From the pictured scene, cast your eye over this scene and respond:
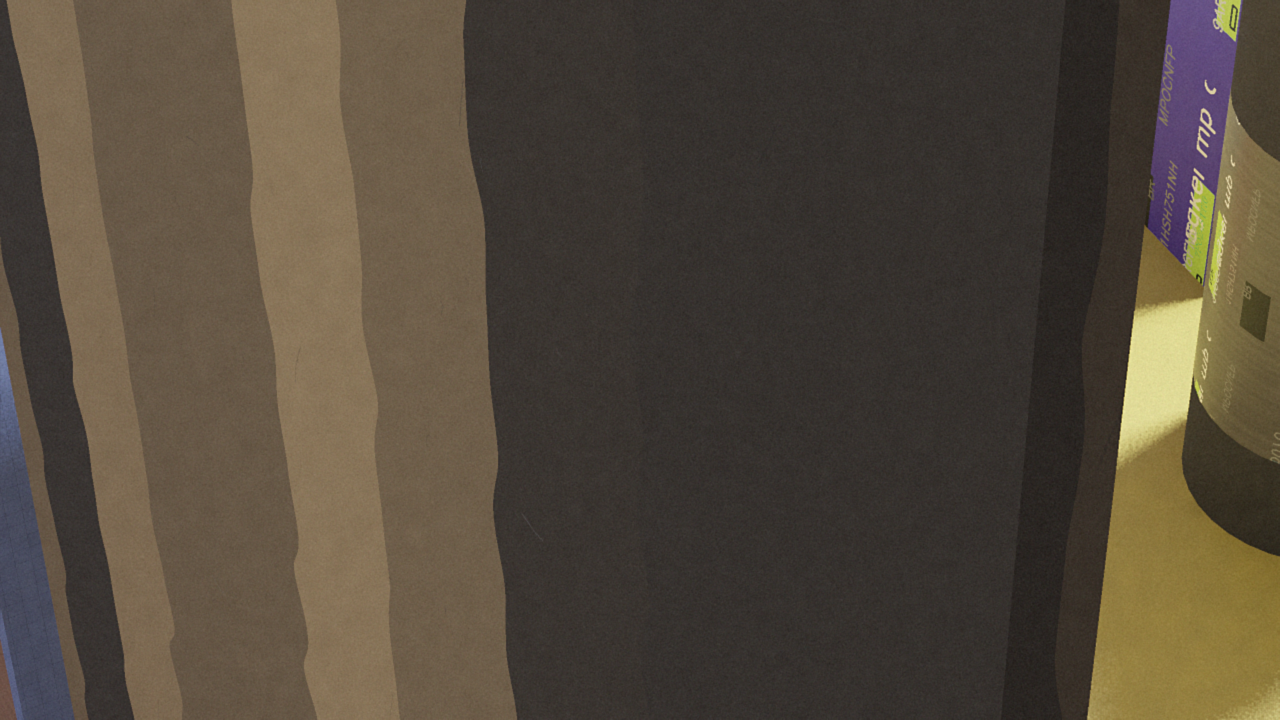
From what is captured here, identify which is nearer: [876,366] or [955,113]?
[955,113]

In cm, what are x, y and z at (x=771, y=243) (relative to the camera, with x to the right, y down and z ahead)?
(2.5, -2.3, 65.1)

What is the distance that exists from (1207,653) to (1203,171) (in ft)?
0.62

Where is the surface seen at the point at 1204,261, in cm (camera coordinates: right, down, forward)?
(19.8, -3.5, 117.9)

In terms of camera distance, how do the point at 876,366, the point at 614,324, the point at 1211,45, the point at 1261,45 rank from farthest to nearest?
the point at 1211,45, the point at 1261,45, the point at 614,324, the point at 876,366

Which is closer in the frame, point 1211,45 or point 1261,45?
point 1261,45

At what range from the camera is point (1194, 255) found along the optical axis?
1184 mm

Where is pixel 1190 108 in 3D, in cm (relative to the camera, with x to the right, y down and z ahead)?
(18.9, -8.6, 115.4)

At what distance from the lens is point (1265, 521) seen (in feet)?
3.55

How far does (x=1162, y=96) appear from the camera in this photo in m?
1.17

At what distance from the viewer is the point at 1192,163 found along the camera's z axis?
1.17 metres

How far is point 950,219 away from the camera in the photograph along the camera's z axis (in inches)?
22.64

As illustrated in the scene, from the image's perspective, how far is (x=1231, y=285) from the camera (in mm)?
1040

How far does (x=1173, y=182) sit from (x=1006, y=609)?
597 mm

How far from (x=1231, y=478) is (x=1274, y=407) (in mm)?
40

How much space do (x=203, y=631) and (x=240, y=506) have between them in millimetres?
146

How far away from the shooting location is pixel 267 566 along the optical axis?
1153 mm

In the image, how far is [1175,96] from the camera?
1.16 metres

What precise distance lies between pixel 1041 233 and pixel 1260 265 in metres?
0.49

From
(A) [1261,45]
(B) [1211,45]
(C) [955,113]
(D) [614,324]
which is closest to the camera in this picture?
(C) [955,113]

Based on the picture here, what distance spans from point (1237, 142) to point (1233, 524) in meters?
0.14

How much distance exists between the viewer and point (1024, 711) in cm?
62.7

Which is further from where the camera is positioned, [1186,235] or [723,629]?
[1186,235]
